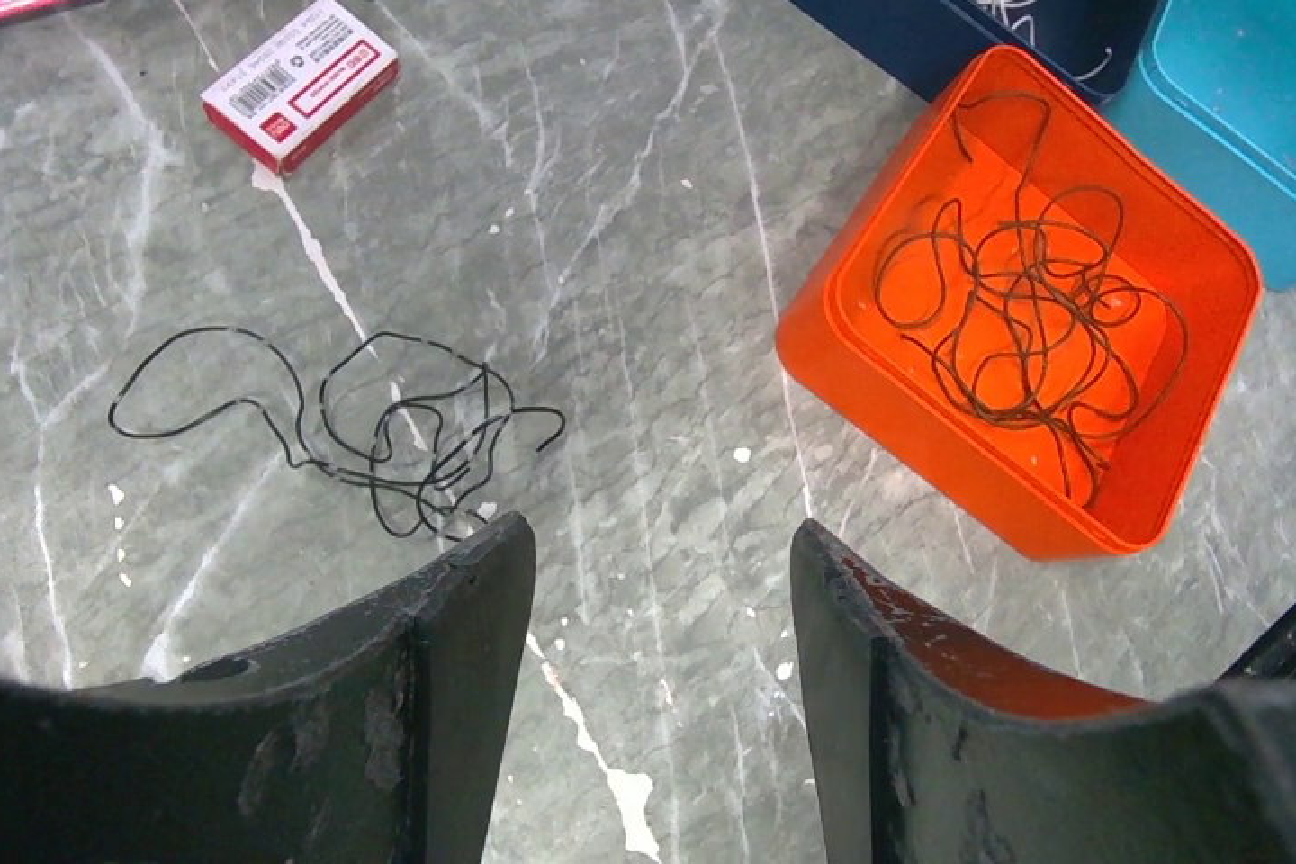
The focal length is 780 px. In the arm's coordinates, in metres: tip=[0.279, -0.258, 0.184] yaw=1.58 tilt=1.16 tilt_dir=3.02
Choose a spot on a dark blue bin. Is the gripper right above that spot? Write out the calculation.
Dark blue bin: pixel (920, 36)
Spot straight below the gripper: (551, 586)
Offset right in the image ≈ 0.163 m
Offset up in the image ≈ 0.274 m
Image right, in the arm's axes = (cos(yaw), sin(yaw)) = (cos(1.58), sin(1.58)) = (-0.009, 1.000)
Image up, in the arm's axes = (-sin(yaw), cos(yaw)) = (-1.000, -0.009)
Move = offset right * image right + offset up * image up = 0.163 * (-0.009, 1.000) + 0.274 * (-1.000, -0.009) = (-0.275, 0.161) m
Goal = tip + move = (0.279, -0.258) + (-0.275, 0.161) = (0.004, -0.097) m
Distance to move = sqrt((-0.275)^2 + 0.161^2) = 0.319 m
Lined up (within 0.02 m)? 0.319 >= 0.02, so no
